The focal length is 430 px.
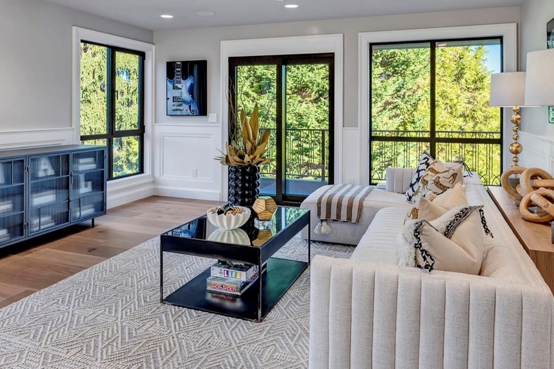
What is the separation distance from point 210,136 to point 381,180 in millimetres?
2443

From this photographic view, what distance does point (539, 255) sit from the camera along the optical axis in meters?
2.01

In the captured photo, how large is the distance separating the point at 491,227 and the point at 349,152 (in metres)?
3.30

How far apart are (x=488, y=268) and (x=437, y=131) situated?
150 inches

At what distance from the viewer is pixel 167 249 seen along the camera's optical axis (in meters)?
2.66

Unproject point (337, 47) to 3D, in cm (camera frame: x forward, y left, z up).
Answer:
(536, -76, 174)

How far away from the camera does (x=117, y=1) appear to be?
4.45m

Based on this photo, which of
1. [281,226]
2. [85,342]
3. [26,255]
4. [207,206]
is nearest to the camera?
[85,342]

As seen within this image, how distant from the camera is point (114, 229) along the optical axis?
181 inches

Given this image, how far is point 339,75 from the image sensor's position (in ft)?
17.6

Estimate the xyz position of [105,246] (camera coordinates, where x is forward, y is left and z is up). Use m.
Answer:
(4.02, 1.61, -0.57)

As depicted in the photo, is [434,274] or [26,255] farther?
[26,255]

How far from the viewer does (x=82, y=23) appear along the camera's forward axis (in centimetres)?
493

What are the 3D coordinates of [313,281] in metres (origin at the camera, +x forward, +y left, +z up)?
(1.58, -0.13, -0.35)

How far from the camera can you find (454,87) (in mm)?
5030

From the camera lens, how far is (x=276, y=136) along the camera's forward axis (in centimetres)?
580

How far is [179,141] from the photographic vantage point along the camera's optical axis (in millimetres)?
6265

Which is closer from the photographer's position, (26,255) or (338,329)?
(338,329)

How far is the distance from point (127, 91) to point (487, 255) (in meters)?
5.34

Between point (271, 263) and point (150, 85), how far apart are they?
3.87 m

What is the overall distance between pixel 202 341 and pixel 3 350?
3.32ft

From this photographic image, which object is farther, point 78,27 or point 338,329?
point 78,27

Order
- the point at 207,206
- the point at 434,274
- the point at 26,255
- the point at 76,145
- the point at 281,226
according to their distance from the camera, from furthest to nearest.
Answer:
1. the point at 207,206
2. the point at 76,145
3. the point at 26,255
4. the point at 281,226
5. the point at 434,274
